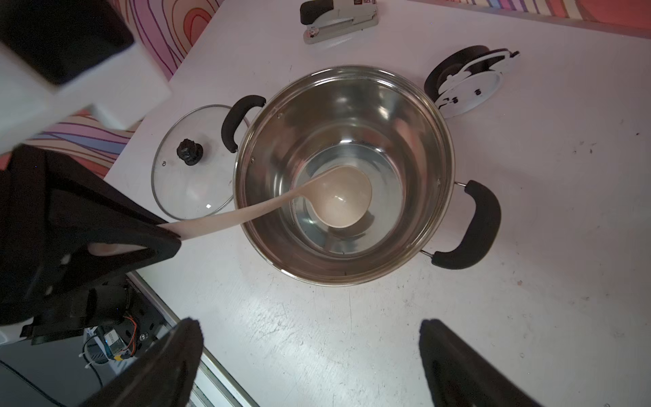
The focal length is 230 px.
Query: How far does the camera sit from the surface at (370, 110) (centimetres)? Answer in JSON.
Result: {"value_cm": 33.1}
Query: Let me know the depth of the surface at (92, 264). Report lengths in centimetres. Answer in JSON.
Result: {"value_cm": 13.6}
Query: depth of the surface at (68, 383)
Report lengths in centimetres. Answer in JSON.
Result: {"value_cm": 42.6}
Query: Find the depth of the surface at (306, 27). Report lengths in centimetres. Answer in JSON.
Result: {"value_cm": 50.6}
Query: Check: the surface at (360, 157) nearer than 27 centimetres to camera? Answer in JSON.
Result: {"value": false}
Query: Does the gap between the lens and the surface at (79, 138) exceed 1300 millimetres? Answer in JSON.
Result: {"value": false}
